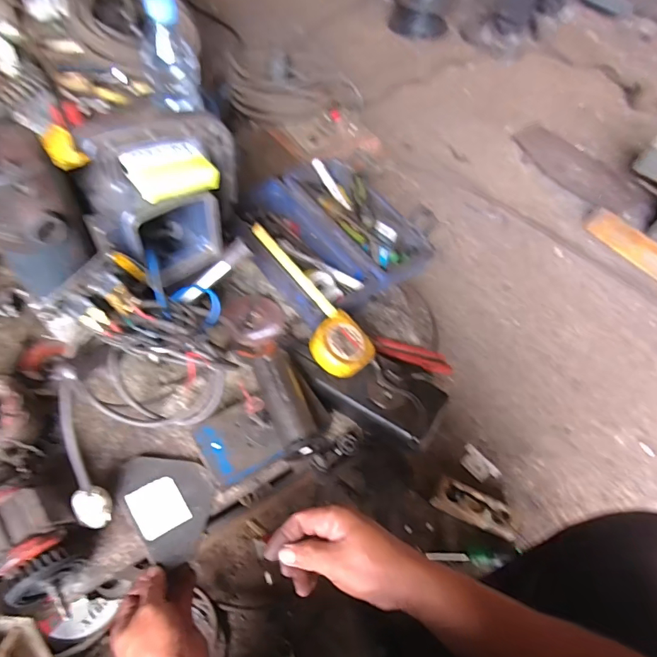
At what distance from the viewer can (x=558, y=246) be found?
1305 mm

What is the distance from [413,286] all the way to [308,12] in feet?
4.342

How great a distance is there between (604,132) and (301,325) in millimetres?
1410

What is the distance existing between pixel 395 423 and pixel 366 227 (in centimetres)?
31.7

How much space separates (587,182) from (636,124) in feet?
0.986

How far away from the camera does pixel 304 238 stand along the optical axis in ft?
2.560

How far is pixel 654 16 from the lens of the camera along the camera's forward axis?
6.786 feet

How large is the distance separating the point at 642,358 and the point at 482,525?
612 millimetres

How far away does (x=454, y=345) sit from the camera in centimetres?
108.2

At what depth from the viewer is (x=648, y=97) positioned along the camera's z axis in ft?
5.865

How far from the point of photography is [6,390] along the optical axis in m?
0.493

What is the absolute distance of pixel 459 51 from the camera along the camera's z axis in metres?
1.860

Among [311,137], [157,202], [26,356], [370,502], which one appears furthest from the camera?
[311,137]

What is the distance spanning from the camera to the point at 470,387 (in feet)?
3.364

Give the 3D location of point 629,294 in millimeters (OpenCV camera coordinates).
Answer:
(754, -76, 1221)

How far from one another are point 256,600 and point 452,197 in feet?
3.821

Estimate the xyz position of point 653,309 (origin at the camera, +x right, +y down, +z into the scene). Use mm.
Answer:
(798, -35, 1196)

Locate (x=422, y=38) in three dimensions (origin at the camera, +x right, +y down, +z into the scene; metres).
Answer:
(0.350, -1.097, 1.912)

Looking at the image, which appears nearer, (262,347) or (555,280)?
(262,347)

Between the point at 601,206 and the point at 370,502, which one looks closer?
the point at 370,502

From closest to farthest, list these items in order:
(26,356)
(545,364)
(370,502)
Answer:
(26,356) < (370,502) < (545,364)

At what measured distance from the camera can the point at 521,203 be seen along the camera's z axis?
1.384 m

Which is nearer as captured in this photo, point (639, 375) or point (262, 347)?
point (262, 347)
